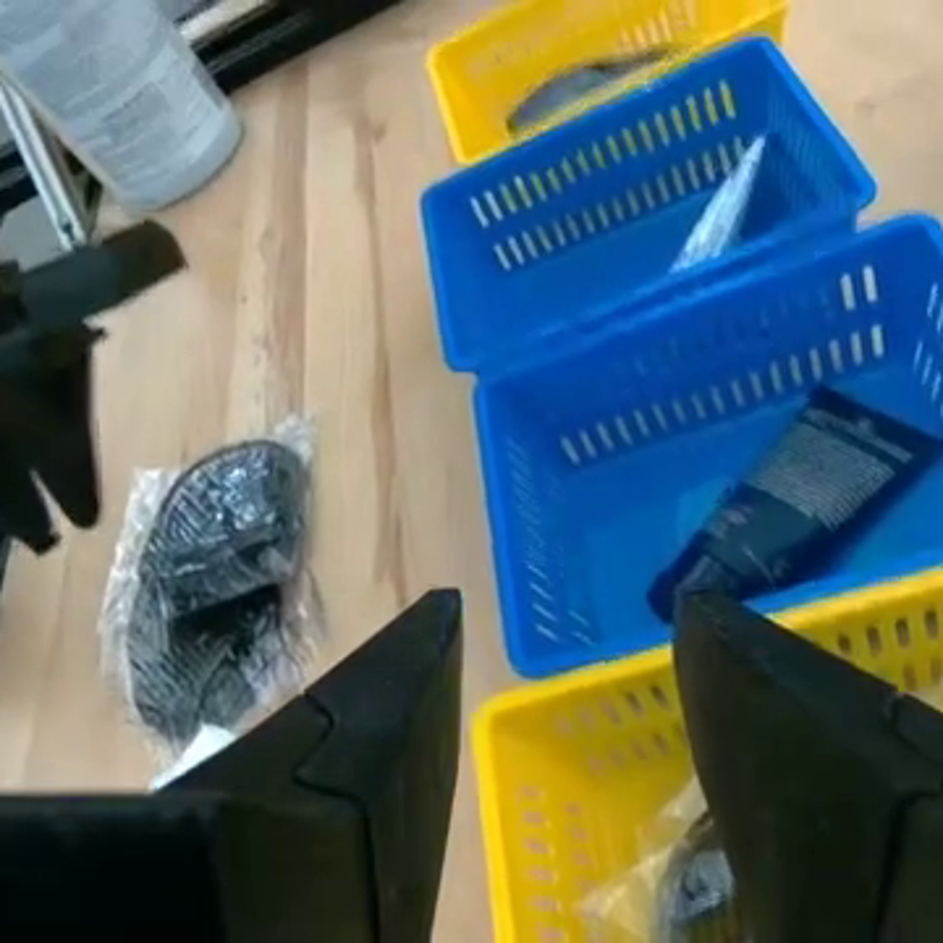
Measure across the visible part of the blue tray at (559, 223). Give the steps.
Physical span: about 15.3 cm
Edge pixels: (430, 274), (830, 123)
Span in the image = sqrt((830 - 430)^2 + (274 - 123)^2) = 428 px
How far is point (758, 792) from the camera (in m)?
0.081
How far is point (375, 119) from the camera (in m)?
0.533
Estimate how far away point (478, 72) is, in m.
0.439
